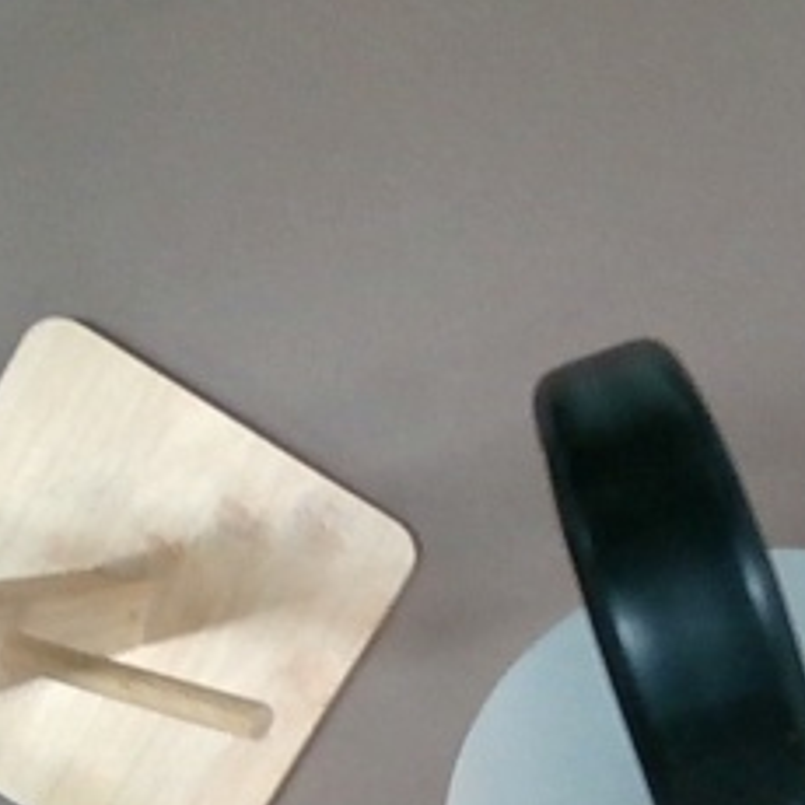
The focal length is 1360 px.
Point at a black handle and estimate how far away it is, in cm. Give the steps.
Location: (666, 540)
Edges: (589, 618), (769, 558)
Apparent size = sqrt((769 - 589)^2 + (618 - 558)^2) = 190 px
True size ≈ 1.6 cm
Distance from the camera = focal length * true size / apparent size = 1360 * 1.6 / 190 = 11.5 cm
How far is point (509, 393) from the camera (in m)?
0.489
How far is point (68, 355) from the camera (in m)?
0.483
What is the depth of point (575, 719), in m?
0.159
